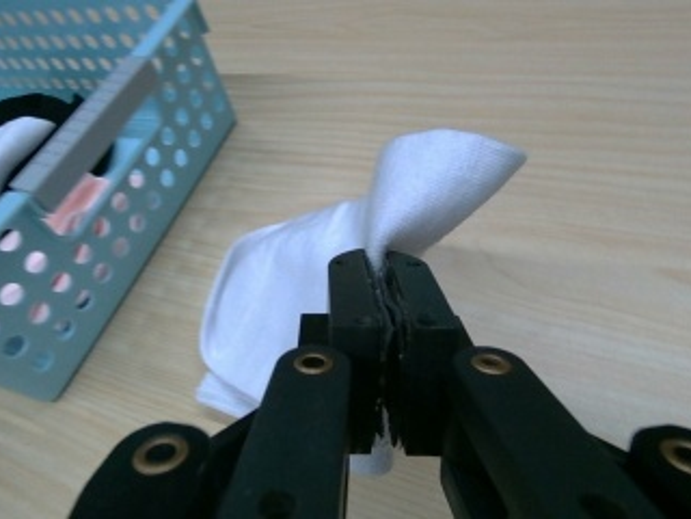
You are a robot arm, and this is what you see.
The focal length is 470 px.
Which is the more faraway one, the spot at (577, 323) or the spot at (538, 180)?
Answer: The spot at (538, 180).
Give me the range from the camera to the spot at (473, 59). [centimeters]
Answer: About 28.5 cm.
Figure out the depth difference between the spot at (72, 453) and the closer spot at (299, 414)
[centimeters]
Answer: About 13.1 cm.
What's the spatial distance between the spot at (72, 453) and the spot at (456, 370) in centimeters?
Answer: About 19.0 cm.
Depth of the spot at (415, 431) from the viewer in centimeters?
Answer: About 7.9 cm.
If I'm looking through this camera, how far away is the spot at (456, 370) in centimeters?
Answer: About 7.0 cm.
